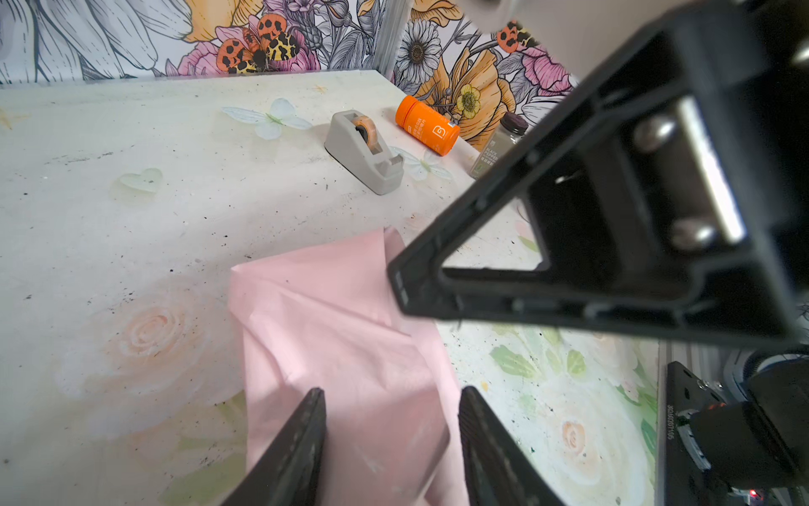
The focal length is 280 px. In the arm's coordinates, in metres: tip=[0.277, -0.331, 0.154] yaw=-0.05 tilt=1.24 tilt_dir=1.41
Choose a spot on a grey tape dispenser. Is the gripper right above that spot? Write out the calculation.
Grey tape dispenser: at (365, 151)
Going straight down, the gripper lands at: (390, 410)
Gap right in the image ~ -0.002 m
Gap up in the image ~ 0.319 m
Image right, in the arm's axes = (cos(yaw), sin(yaw)) = (cos(-0.05), sin(-0.05)) = (0.999, -0.050)
Image up, in the arm's axes = (-sin(yaw), cos(yaw)) = (0.050, 0.999)
Move = gap right * image right + gap up * image up = -0.002 * (0.999, -0.050) + 0.319 * (0.050, 0.999) = (0.014, 0.319) m
Goal = tip + move = (0.277, -0.331) + (0.014, 0.319) = (0.291, -0.012) m
Length of the move = sqrt(0.014**2 + 0.319**2) = 0.319 m
Lined up (within 0.02 m)? 0.319 >= 0.02, so no
